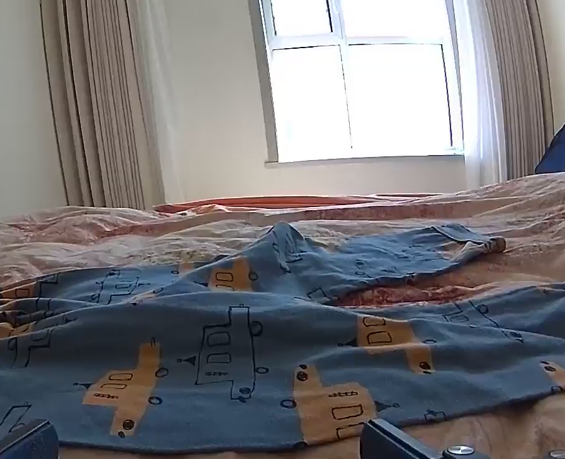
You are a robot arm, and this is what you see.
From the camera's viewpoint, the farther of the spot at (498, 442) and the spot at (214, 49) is the spot at (214, 49).
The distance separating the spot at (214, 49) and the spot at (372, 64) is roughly 1.26 meters.
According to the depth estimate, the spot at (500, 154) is 2.60 meters from the camera.
